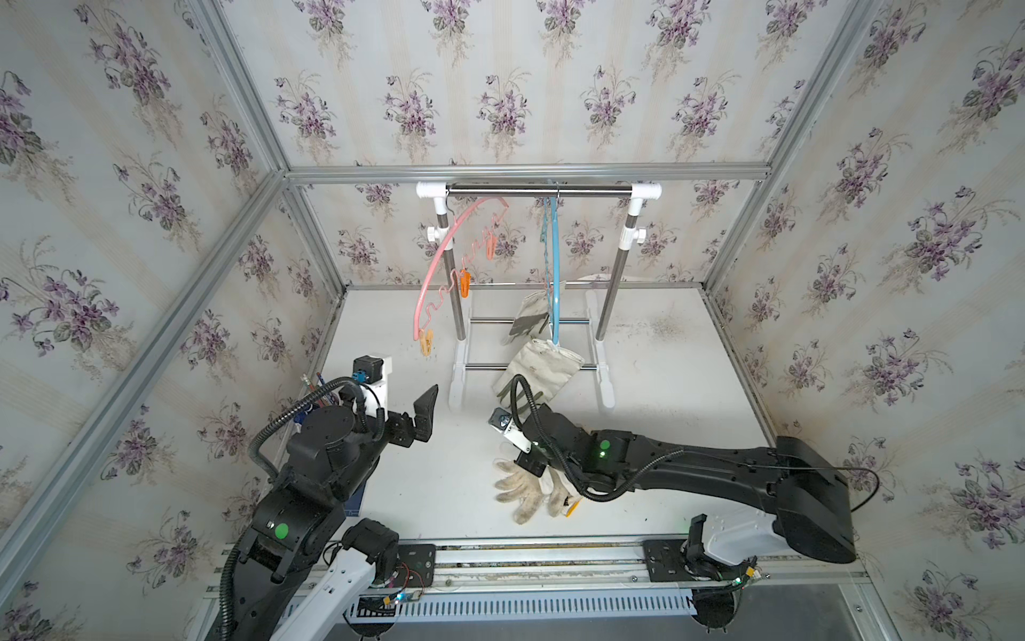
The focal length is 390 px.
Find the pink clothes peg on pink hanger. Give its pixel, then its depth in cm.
(491, 242), 92.6 cm
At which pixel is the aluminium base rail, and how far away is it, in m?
(576, 562), 0.765 m
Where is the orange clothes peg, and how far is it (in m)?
(465, 283), 0.872 m
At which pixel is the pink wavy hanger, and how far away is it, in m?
(418, 302), 0.725 m
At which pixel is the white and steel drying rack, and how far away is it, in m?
(439, 193), 0.702 m
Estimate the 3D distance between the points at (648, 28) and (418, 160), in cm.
57.2
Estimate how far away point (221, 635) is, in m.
0.39
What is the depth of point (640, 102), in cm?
87.9
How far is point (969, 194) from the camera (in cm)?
59.0
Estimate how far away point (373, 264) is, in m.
1.21
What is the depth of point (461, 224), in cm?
76.8
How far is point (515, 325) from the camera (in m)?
0.98
